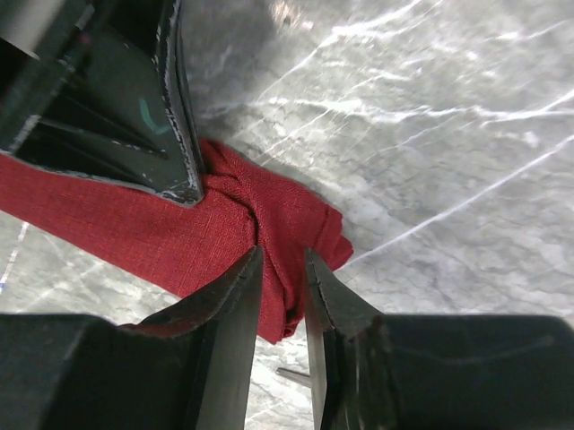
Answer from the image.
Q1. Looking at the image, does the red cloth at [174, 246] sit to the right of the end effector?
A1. No.

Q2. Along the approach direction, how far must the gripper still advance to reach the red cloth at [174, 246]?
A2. About 25 millimetres.

